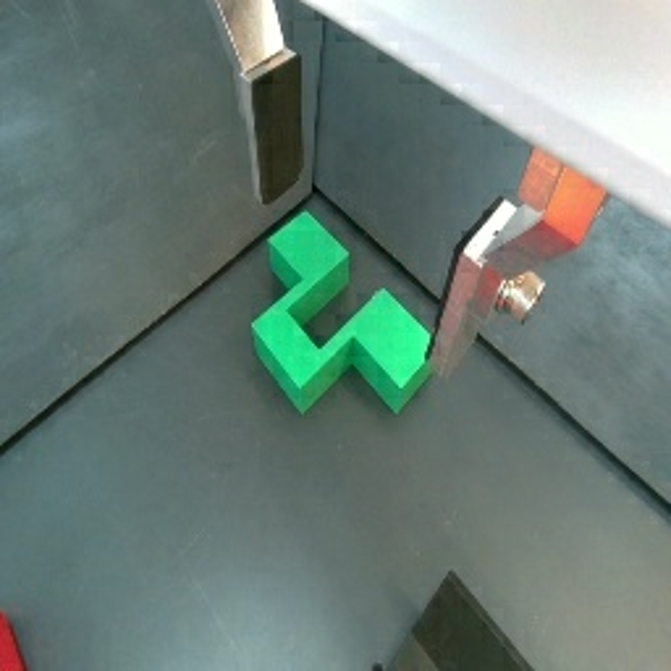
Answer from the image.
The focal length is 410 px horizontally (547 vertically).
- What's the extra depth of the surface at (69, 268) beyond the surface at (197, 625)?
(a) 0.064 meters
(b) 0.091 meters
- a
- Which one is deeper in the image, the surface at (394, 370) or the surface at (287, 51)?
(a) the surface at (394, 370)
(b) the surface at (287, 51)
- a
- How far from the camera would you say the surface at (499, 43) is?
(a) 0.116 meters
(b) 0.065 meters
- b
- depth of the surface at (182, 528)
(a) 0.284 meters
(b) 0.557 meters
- a
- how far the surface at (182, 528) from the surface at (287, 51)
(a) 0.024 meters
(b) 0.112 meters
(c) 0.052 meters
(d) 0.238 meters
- d
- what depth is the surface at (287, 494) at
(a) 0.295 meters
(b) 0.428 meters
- a
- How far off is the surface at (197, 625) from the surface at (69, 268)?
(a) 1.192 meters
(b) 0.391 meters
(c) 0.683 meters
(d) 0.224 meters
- d
